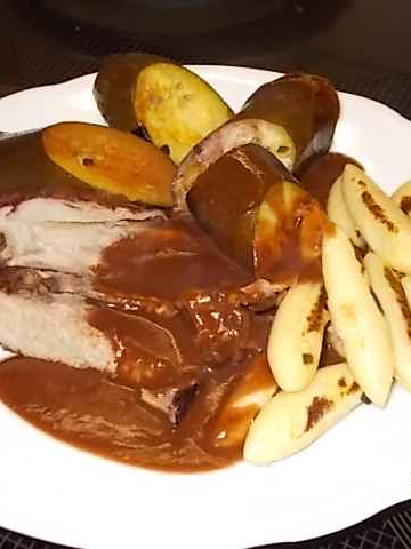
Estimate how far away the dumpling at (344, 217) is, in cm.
36.5
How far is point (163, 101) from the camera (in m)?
0.389
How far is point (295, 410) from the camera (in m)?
0.288
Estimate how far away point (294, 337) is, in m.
0.311
